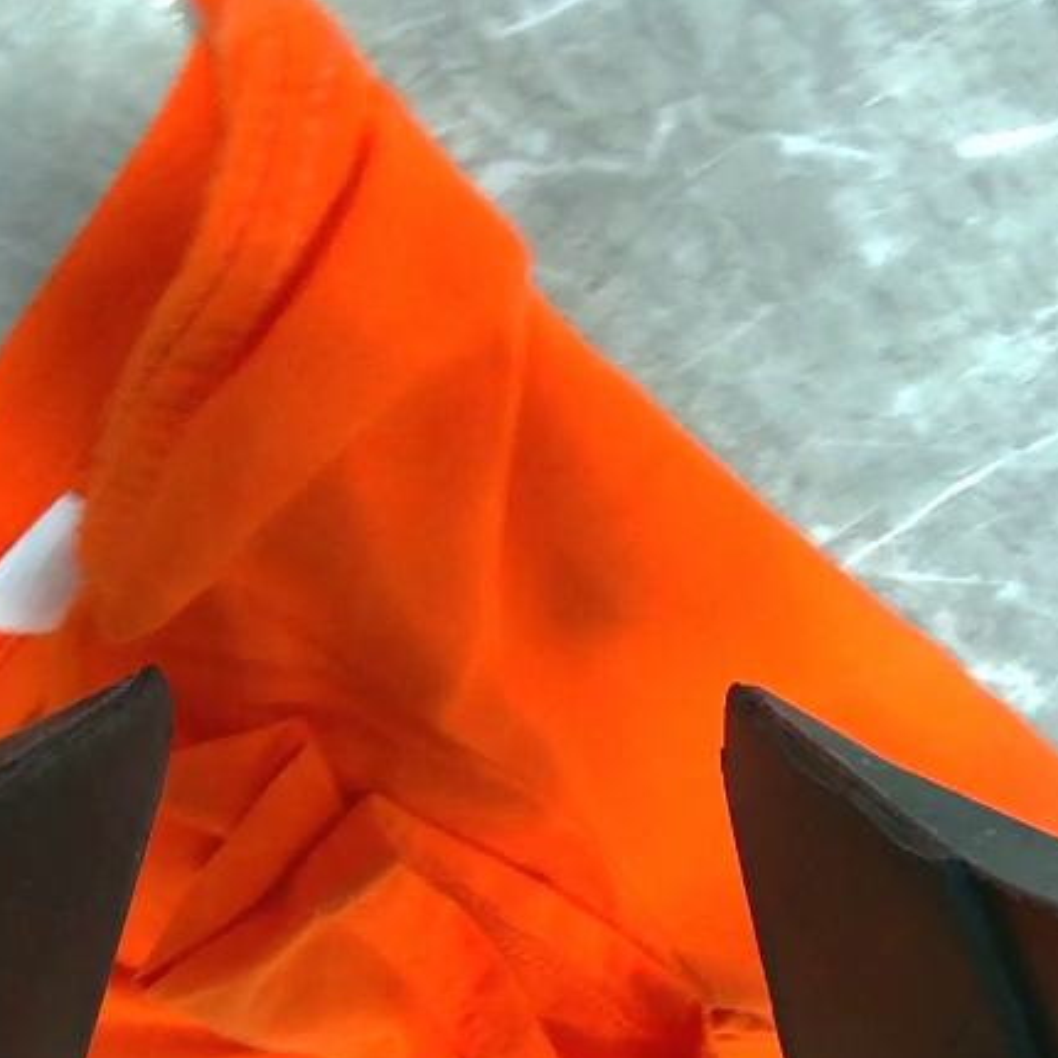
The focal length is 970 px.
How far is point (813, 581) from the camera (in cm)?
22.5
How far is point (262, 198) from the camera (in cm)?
12.2
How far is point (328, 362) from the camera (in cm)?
13.7
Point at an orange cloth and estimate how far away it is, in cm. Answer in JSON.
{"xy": [449, 594], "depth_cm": 17.5}
